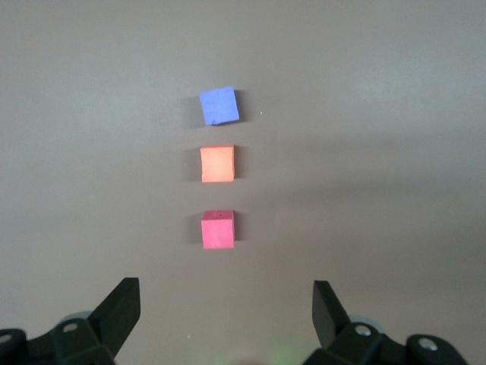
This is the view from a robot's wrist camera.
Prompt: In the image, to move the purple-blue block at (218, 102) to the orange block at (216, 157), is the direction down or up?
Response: Down.

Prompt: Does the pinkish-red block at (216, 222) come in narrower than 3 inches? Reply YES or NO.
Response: YES.

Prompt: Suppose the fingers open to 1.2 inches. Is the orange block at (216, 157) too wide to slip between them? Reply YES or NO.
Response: YES.

